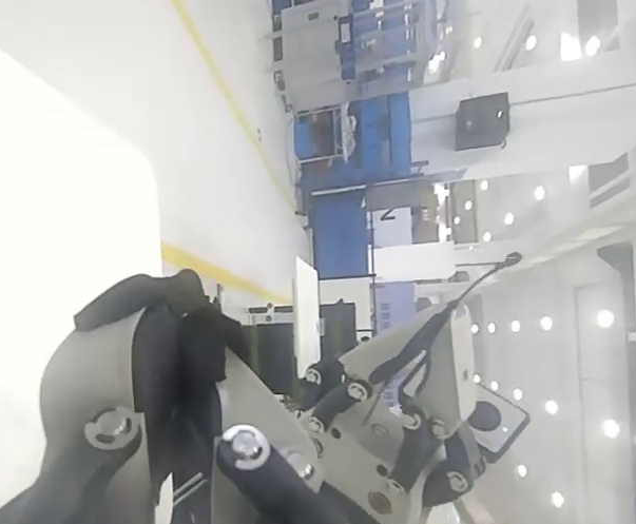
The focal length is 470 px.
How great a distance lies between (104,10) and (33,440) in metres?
2.107

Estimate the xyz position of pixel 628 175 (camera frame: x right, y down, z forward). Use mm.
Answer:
(2903, -768, 5943)

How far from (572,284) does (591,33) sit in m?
2.854

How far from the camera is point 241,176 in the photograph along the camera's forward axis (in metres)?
4.002

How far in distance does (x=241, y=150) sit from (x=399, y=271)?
3.294m

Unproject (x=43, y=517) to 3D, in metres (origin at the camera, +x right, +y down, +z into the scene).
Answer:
(-0.043, 0.040, 0.061)

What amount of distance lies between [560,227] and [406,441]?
7.063m

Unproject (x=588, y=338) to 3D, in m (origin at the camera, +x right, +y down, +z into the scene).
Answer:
(3.103, 1.046, 6.831)

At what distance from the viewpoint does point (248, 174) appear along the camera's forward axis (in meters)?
4.206

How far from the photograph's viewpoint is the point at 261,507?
76mm

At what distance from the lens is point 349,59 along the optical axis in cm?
571.2

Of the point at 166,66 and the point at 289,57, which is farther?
the point at 289,57

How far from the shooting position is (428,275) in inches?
267.05

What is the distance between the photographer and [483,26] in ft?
20.838

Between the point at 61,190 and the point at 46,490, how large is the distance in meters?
0.498

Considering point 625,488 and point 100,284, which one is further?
point 625,488

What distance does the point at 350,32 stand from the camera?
5.650 metres

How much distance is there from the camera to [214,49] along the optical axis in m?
3.509

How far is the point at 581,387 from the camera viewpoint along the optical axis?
267.59 inches

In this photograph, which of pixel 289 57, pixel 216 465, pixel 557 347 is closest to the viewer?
pixel 216 465

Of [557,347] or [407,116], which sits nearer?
[407,116]

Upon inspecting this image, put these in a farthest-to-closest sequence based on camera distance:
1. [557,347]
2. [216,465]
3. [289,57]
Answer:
[557,347] → [289,57] → [216,465]

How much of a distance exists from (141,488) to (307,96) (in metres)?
6.048
